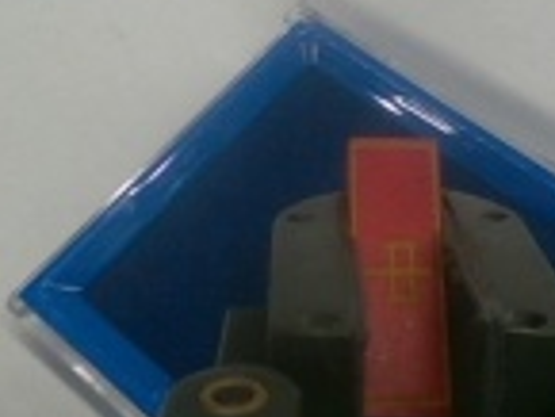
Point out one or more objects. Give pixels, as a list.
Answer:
- clear plastic hinged case (212, 208)

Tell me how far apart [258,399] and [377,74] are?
10.8cm

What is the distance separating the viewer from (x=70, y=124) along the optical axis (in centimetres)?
19.2

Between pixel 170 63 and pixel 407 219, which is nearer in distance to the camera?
pixel 407 219

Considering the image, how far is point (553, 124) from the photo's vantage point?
178 mm

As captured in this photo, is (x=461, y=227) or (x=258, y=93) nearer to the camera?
(x=461, y=227)

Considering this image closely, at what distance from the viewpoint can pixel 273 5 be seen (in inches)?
7.93

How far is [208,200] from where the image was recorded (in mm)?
162

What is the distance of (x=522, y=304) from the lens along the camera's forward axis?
7.8cm

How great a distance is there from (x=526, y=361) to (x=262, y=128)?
0.336 feet

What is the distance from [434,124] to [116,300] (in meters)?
0.069

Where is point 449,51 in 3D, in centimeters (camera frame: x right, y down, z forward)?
(4.0, -3.6, 19.0)

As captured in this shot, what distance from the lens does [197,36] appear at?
0.654 ft

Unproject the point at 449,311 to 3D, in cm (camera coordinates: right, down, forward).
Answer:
(1.9, 1.1, 9.0)

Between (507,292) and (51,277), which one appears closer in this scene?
(507,292)

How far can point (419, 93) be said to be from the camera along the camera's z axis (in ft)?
0.541

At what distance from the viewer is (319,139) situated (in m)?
0.166
